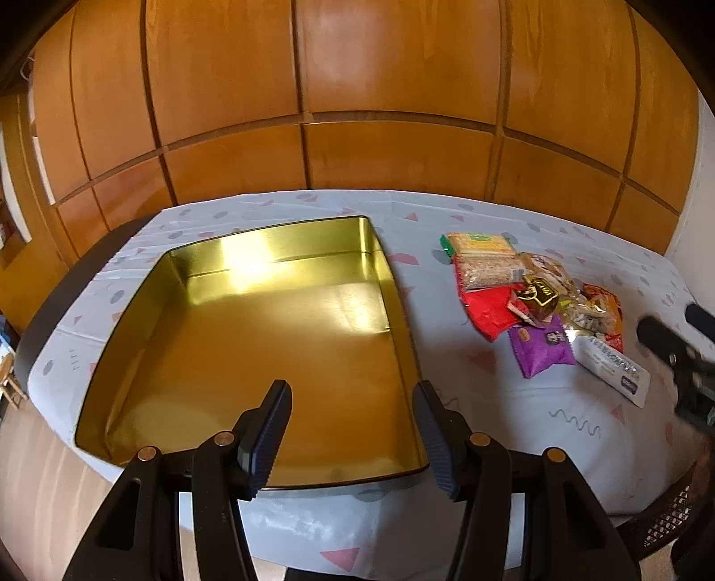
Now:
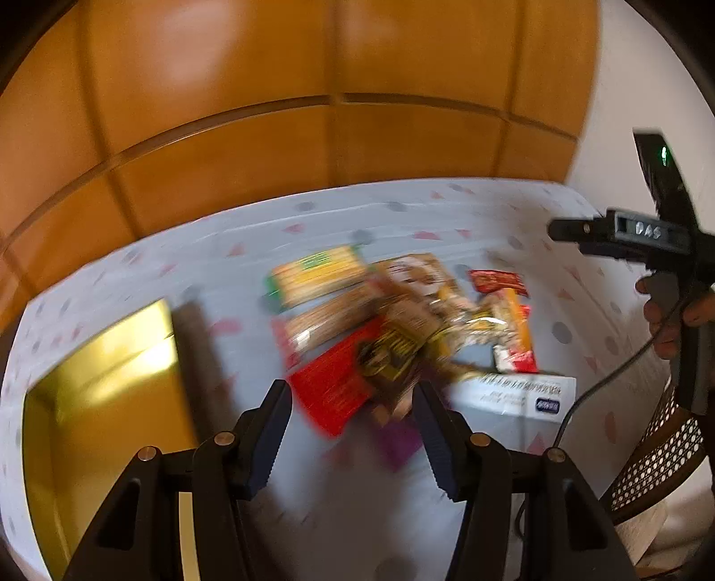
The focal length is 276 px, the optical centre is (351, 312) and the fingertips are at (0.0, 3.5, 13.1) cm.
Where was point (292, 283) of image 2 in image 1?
[461, 245]
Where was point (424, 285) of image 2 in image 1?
[555, 275]
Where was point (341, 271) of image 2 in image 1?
[498, 248]
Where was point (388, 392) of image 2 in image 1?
[535, 314]
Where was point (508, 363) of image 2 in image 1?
[604, 342]
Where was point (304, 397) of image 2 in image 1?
[471, 310]
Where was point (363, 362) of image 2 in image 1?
[520, 293]
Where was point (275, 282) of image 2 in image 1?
[448, 241]
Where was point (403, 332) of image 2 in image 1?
[546, 284]
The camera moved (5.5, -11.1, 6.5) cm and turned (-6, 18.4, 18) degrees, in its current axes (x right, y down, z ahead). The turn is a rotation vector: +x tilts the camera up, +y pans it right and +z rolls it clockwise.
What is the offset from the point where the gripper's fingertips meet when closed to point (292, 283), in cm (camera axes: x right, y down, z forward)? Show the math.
Match in image 1: (461, 245)
Lens distortion: too large to triangulate
Estimated depth ≈ 25.1 cm
Right of the camera = (x − centre x) × depth / focal length = (292 − 351) × 25.1 / 276 = -5.4 cm
Down from the camera = (y − centre y) × depth / focal length = (283 − 312) × 25.1 / 276 = -2.6 cm
Offset = (right, down, depth) − fingertips = (-5.4, -2.6, 25.1) − (0.0, 3.5, 13.1) = (-5.4, -6.1, 12.0) cm
Would closing now pinch that exact spot? no
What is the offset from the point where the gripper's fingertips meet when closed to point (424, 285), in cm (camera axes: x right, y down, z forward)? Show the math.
Match in image 1: (555, 275)
Lens distortion: too large to triangulate
Estimated depth ≈ 25.1 cm
Right of the camera ≈ 6.9 cm
Down from the camera ≈ -2.5 cm
Offset = (right, down, depth) − fingertips = (6.9, -2.5, 25.1) − (0.0, 3.5, 13.1) = (6.9, -6.0, 12.0) cm
Would closing now pinch that exact spot? no
